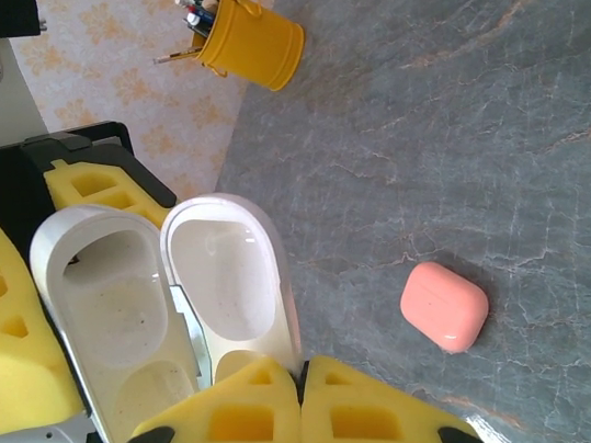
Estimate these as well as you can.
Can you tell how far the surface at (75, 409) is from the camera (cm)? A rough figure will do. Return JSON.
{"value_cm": 8}

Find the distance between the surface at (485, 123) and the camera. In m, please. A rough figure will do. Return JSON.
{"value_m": 0.29}

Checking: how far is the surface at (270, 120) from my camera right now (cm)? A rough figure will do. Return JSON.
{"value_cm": 58}

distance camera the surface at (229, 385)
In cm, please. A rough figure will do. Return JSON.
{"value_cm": 8}

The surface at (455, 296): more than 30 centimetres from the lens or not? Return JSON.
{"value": false}

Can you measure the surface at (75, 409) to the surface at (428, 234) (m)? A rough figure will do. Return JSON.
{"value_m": 0.27}

